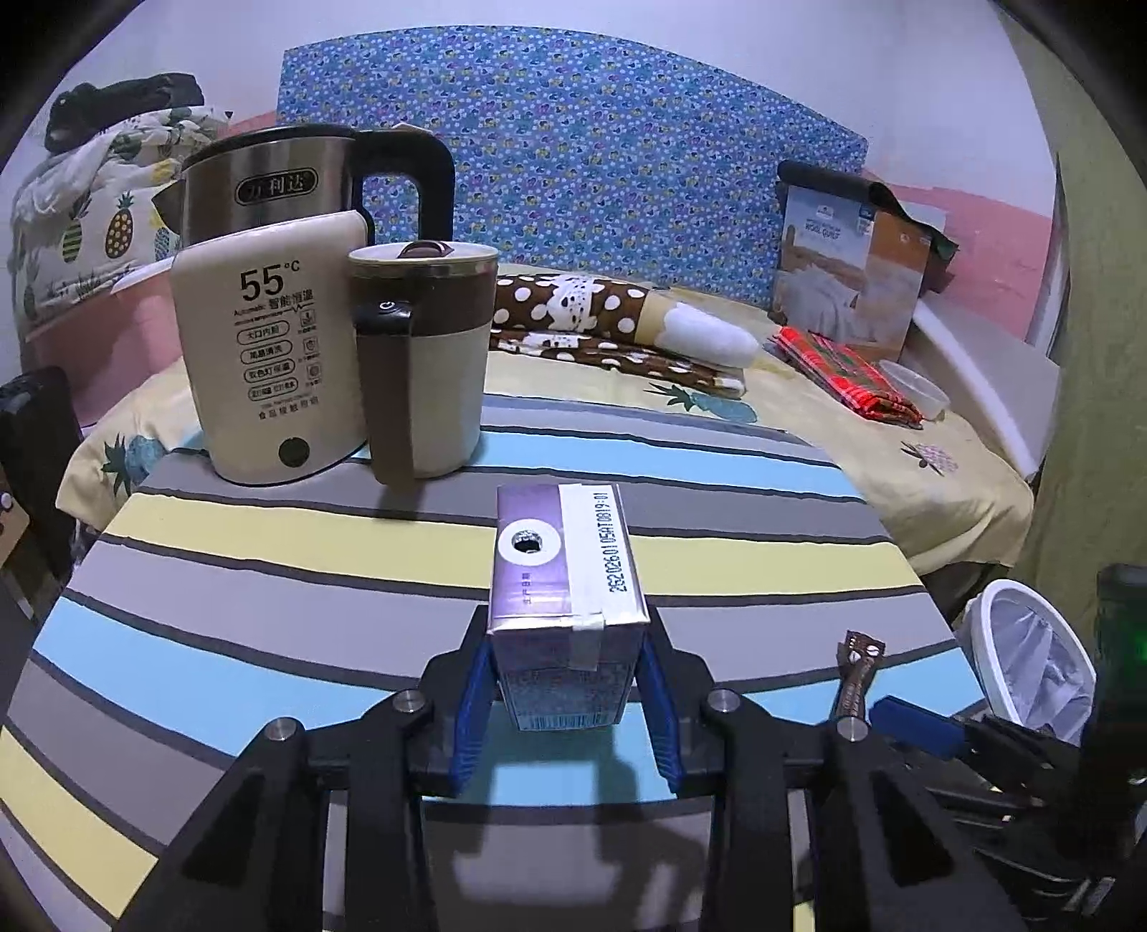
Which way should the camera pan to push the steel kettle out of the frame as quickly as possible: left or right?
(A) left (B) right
(B) right
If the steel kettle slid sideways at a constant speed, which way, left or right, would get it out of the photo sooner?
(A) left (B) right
(A) left
